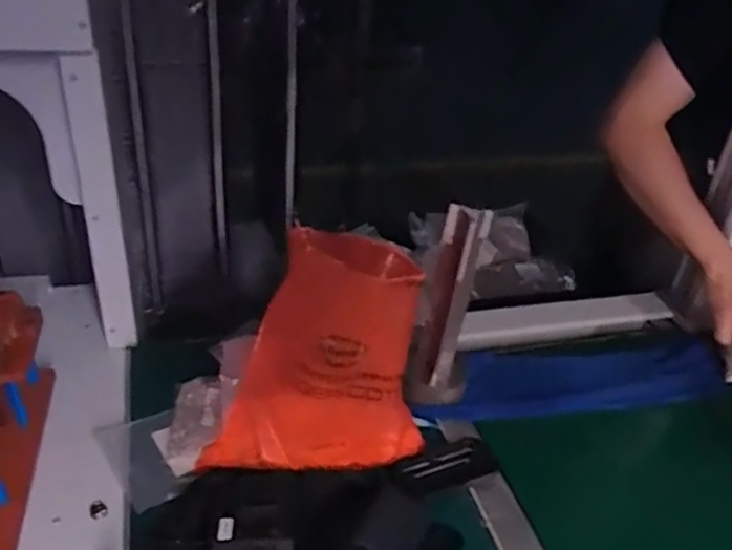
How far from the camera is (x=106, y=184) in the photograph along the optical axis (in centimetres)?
75.5

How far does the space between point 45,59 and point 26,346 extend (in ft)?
0.919

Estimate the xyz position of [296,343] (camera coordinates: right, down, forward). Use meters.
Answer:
(-0.068, 0.067, 0.667)

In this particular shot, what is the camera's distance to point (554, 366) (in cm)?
89.1

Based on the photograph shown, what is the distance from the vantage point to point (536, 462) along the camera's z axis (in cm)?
91.3

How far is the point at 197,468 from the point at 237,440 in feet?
0.166

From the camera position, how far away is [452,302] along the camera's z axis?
2.435ft

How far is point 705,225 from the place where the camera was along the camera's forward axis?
0.926 metres

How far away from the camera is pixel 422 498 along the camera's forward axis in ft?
2.214

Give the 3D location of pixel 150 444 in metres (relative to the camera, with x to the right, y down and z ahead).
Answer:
(-0.231, 0.181, 0.732)

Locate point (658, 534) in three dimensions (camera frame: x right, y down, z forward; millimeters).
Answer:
(398, 353, 931)

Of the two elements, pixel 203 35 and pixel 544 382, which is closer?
pixel 544 382

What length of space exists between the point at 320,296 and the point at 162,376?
0.927ft

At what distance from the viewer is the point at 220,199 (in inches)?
65.24

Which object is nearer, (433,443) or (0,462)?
(0,462)

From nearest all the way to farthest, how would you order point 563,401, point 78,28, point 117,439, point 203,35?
point 78,28 < point 117,439 < point 563,401 < point 203,35

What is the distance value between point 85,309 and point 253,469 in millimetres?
398

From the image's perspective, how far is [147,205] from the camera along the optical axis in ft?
4.830

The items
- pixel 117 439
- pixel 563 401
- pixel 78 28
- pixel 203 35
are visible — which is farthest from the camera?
pixel 203 35

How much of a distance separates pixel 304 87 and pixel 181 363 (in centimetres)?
143.0

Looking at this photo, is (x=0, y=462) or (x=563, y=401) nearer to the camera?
(x=0, y=462)

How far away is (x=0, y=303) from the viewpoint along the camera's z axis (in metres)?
0.669

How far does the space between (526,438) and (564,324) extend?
220mm
